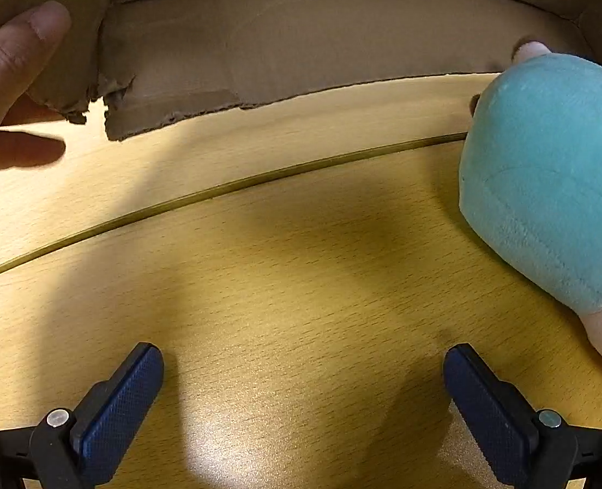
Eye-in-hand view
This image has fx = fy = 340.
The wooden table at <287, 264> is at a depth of 13.9 centimeters.
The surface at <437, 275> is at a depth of 13.5 centimeters.
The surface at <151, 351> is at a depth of 9.7 centimeters.
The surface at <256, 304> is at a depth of 12.8 centimeters.
